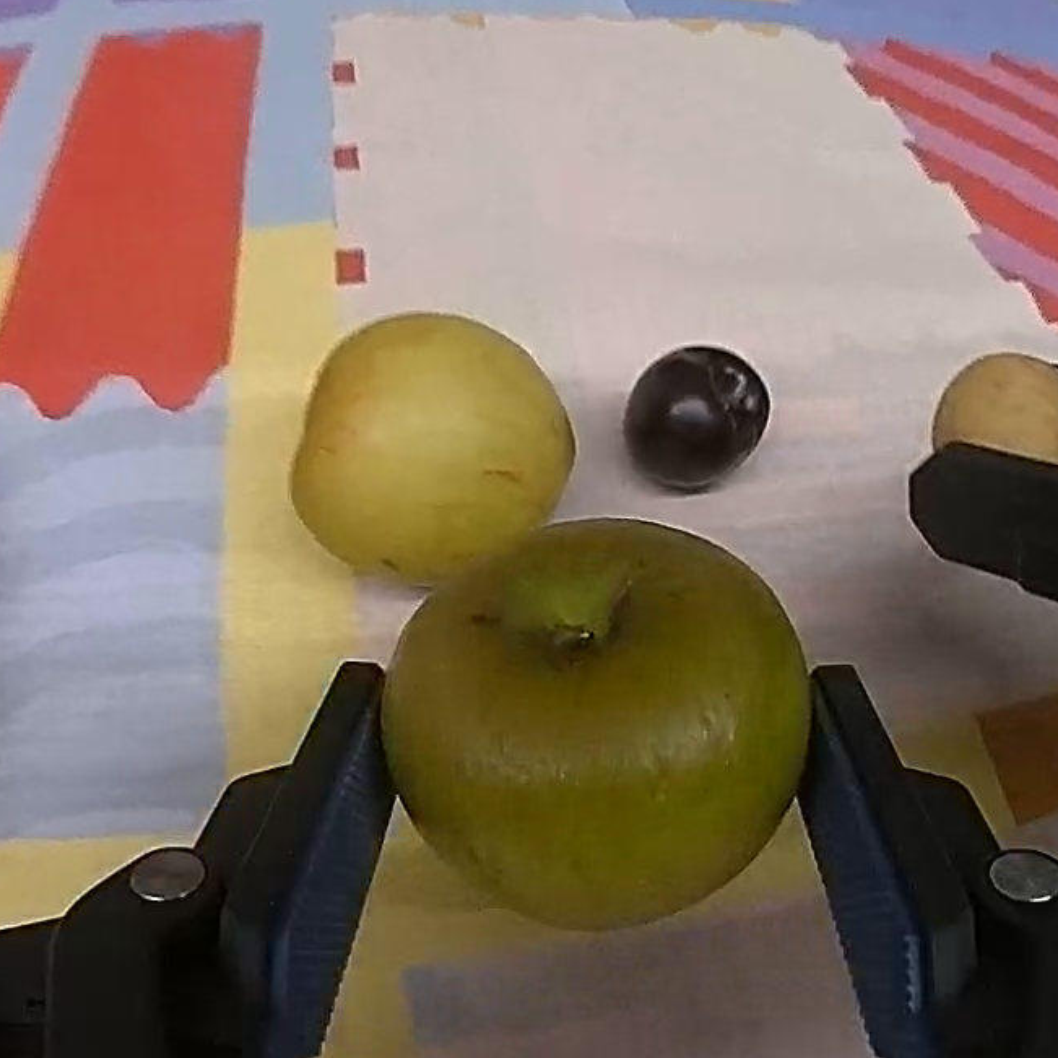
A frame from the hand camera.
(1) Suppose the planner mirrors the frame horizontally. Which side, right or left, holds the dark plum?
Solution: left
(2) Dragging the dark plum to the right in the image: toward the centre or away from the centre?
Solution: away from the centre
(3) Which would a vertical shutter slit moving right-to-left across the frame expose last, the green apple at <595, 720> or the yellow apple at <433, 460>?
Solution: the yellow apple
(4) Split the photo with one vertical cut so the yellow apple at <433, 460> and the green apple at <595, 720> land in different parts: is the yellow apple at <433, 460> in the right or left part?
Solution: left
